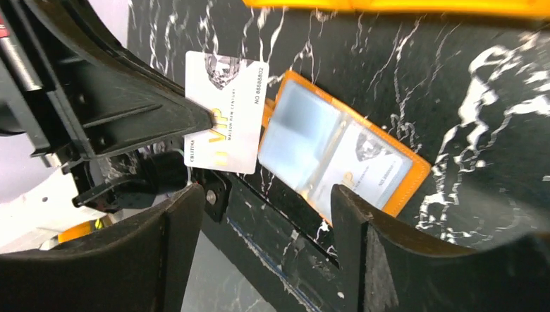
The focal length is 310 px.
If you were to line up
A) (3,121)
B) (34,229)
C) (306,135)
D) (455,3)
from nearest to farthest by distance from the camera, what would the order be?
(455,3)
(3,121)
(306,135)
(34,229)

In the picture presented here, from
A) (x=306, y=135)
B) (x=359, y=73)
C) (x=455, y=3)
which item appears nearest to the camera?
(x=455, y=3)

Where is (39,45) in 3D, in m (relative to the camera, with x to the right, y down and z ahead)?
(-0.129, -0.061, 0.168)

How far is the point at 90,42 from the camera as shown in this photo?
0.601 ft

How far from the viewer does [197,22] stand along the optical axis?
0.405 metres

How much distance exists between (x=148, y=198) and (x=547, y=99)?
0.399 meters

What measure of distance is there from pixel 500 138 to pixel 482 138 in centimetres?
1.0

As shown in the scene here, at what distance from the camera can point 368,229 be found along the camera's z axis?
0.291 ft

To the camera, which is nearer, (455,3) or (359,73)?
(455,3)

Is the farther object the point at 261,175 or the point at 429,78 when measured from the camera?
the point at 261,175

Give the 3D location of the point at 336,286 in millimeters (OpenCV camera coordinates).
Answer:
(62, 130, 304)

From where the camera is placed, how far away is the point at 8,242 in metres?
0.346

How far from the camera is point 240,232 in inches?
15.89

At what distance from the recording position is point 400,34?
0.738 feet

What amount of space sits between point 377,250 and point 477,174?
0.165 metres

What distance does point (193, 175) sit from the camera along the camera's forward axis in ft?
1.475

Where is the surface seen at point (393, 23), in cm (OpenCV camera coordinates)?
(8.9, -10.0, 22.7)

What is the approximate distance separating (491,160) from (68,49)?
27.1 centimetres

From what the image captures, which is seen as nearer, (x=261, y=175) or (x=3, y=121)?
(x=3, y=121)

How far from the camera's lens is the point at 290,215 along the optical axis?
33.4 centimetres

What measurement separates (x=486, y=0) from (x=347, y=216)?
142 mm

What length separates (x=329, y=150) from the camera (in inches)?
10.72

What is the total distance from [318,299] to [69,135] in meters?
0.274
